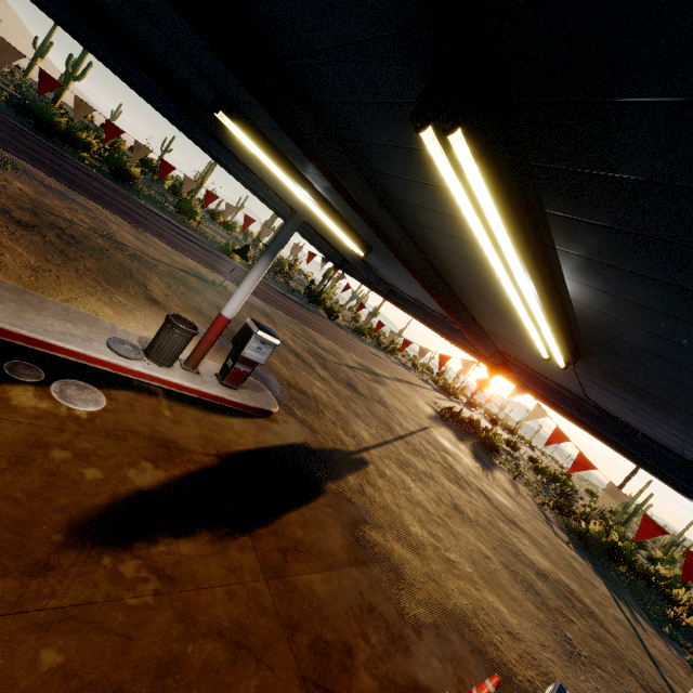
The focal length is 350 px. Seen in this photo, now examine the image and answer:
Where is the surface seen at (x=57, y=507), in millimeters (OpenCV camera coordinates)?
(-2825, 1574, 3393)

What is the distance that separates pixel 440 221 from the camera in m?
2.89

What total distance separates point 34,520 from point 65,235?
28.5 ft

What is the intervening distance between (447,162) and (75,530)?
4388 millimetres

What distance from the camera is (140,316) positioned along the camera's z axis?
824 cm

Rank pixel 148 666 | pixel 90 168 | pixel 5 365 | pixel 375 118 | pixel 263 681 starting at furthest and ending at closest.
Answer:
pixel 90 168
pixel 5 365
pixel 263 681
pixel 148 666
pixel 375 118

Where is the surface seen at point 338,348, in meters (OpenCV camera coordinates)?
(-0.55, 0.11, 23.45)

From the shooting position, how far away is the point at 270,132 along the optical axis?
3996 mm

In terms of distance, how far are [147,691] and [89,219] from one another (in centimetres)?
1299

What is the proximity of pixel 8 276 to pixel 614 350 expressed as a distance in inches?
350

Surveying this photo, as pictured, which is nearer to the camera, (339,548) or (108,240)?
(339,548)

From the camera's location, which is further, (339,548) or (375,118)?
(339,548)

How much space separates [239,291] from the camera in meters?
7.00

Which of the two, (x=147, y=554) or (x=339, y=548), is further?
(x=339, y=548)

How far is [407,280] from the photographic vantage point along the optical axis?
640 cm

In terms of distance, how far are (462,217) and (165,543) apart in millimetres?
4405

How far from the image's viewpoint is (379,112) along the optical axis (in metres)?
2.06

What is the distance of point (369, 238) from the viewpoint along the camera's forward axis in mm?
5402

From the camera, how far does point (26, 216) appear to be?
8516 millimetres

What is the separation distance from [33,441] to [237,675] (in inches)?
126

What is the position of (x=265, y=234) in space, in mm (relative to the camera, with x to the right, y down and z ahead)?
(-2086, -2898, 8961)

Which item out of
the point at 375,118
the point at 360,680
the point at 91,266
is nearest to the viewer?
the point at 375,118

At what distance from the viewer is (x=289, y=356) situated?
545 inches
